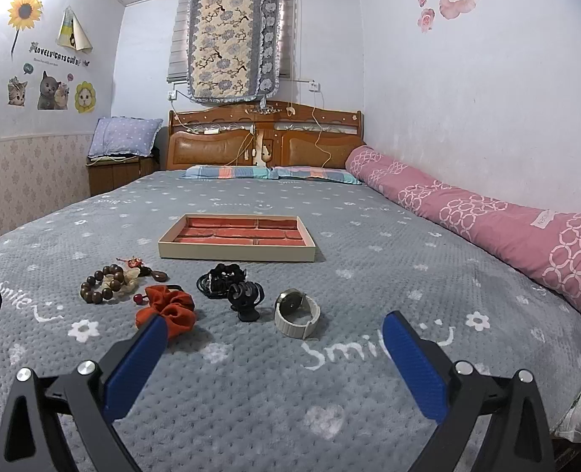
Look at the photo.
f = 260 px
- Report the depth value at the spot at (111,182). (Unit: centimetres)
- I'd estimate 183.7 centimetres.
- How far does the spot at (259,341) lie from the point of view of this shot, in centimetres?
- The camera is 29.7 centimetres from the spot at (259,341).
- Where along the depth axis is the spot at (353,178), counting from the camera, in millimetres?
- About 1841 millimetres from the camera.
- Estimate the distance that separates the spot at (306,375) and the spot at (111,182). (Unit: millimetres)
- ~2322 millimetres
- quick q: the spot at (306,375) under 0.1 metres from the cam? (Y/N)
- N
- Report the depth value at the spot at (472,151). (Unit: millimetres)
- That's 921 millimetres.
